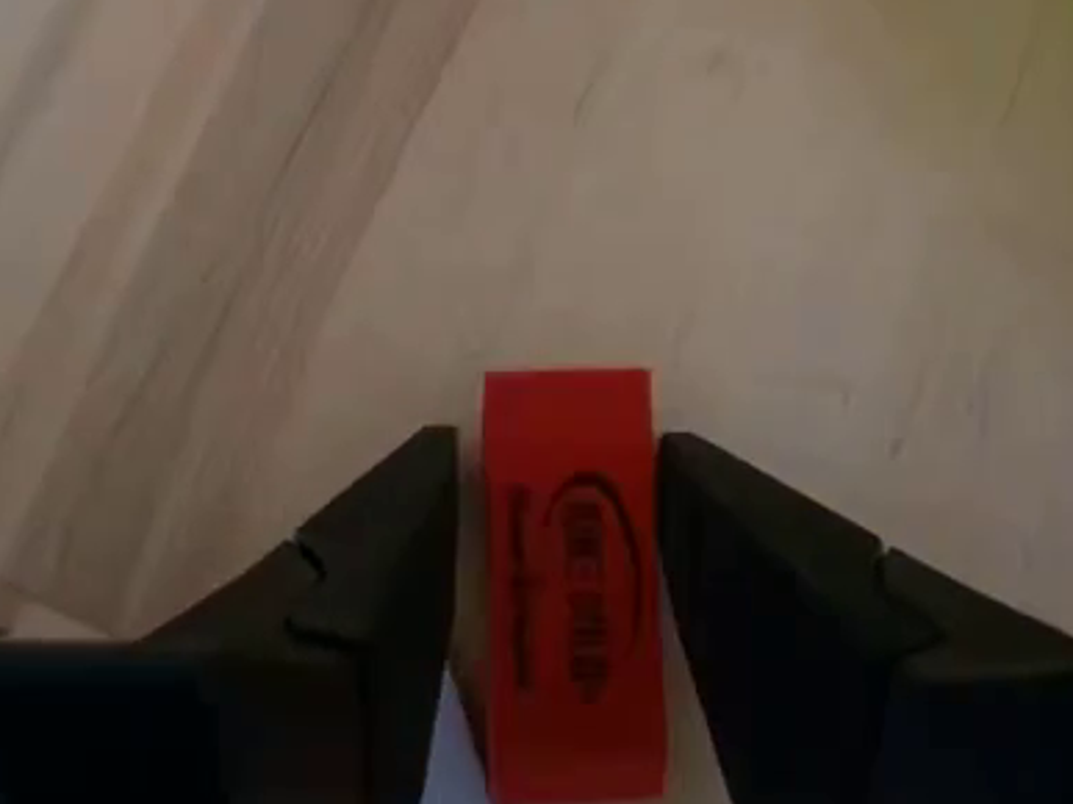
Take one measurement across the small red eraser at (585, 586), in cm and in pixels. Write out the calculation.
Actual span ~ 1.8 cm
Edges: (491, 588), (655, 585)
Apparent span = sqrt((655 - 491)**2 + (588 - 585)**2) = 164 px
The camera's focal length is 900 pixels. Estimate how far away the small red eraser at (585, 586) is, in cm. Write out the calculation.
Distance from the camera = focal length * actual span / apparent span = 900 * 1.8 / 164 = 9.9 cm
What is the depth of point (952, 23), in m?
0.12
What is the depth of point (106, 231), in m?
0.12
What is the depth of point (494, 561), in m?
0.10
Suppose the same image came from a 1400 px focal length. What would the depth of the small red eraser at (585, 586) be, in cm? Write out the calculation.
Distance from the camera = focal length * actual span / apparent span = 1400 * 1.8 / 164 = 15.4 cm
